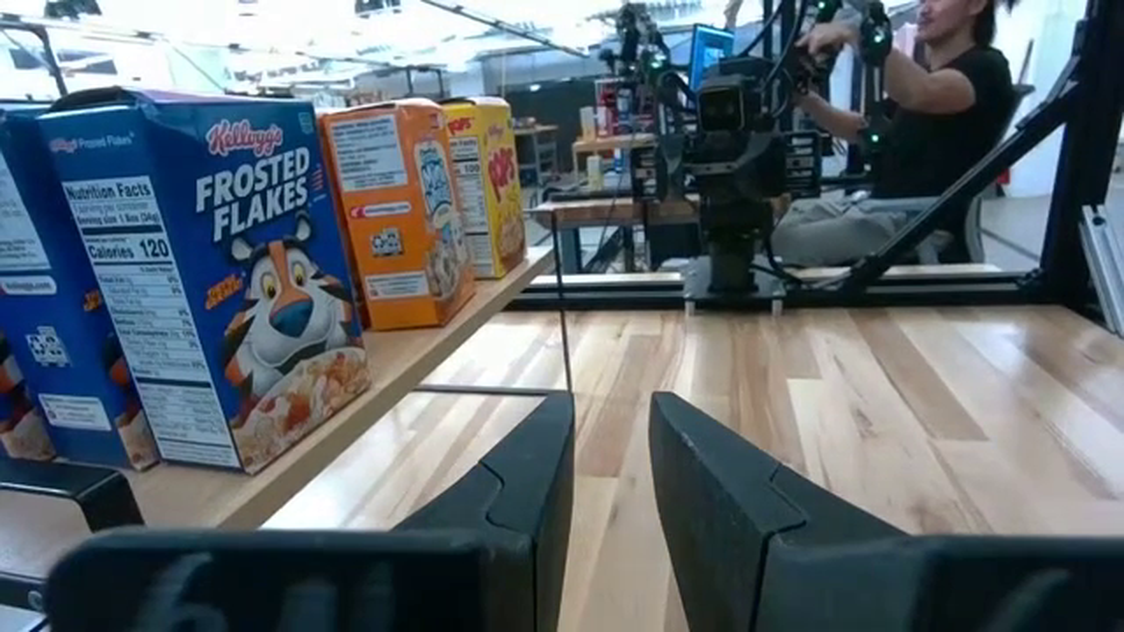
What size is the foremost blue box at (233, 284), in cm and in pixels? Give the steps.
Real size ≈ 12.5 cm
Edge pixels: (168, 93), (289, 447)
Size in the image = √((289 - 168)² + (447 - 93)²) = 374 px
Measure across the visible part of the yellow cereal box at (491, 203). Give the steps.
Real size ≈ 12.5 cm
Edge pixels: (475, 97), (503, 274)
Size in the image = √((503 - 475)² + (274 - 97)²) = 179 px
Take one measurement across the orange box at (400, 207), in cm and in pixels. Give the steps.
Real size ≈ 12.0 cm
Edge pixels: (379, 104), (424, 325)
Size in the image = √((424 - 379)² + (325 - 104)²) = 226 px
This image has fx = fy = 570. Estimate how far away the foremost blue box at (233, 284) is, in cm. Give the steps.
Distance from the camera = focal length · real size / size in the image = 570 · 12.5 / 374 = 19.1 cm
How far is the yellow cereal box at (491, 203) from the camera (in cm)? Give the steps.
Distance from the camera = focal length · real size / size in the image = 570 · 12.5 / 179 = 39.8 cm
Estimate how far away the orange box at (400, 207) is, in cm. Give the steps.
Distance from the camera = focal length · real size / size in the image = 570 · 12.0 / 226 = 30.3 cm
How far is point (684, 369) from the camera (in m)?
0.59
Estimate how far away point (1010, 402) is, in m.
0.46
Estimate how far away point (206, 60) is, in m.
4.25
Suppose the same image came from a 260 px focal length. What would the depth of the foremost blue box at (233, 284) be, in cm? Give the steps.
Distance from the camera = focal length · real size / size in the image = 260 · 12.5 / 374 = 8.7 cm
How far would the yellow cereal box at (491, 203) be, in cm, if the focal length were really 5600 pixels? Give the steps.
Distance from the camera = focal length · real size / size in the image = 5600 · 12.5 / 179 = 391.1 cm
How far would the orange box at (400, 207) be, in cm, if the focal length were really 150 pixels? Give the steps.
Distance from the camera = focal length · real size / size in the image = 150 · 12.0 / 226 = 8.0 cm
